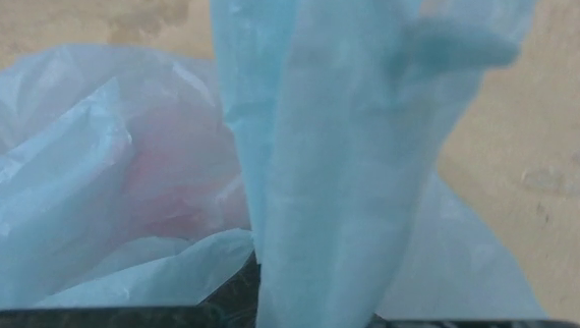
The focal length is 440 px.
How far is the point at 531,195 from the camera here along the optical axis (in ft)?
0.714

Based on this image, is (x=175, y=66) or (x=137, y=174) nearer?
(x=137, y=174)

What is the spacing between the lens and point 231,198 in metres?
0.223

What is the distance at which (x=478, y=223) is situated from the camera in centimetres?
21.3

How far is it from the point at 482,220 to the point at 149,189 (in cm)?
16.4

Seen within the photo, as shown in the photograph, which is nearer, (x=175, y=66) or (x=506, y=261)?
(x=506, y=261)

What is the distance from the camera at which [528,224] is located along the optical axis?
214 millimetres

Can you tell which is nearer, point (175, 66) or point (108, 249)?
point (108, 249)

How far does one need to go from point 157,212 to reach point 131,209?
1.2 centimetres

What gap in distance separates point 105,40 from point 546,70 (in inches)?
10.60

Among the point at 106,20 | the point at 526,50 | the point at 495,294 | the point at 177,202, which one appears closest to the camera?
the point at 495,294

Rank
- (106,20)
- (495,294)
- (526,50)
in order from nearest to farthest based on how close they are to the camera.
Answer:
1. (495,294)
2. (526,50)
3. (106,20)

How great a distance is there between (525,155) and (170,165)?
7.03 inches

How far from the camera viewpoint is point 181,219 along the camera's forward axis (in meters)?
0.220

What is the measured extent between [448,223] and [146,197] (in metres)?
0.145

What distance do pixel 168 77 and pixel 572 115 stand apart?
0.689ft

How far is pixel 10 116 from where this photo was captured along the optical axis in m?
0.232

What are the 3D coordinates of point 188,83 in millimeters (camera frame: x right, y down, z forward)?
(-53, -42, 232)

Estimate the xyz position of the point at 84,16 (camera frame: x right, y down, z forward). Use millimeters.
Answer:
(-142, -101, 305)

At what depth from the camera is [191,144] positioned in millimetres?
220

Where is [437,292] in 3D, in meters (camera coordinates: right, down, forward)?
(0.064, 0.056, 0.191)

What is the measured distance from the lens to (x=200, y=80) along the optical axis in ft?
0.766

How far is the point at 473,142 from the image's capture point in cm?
23.1
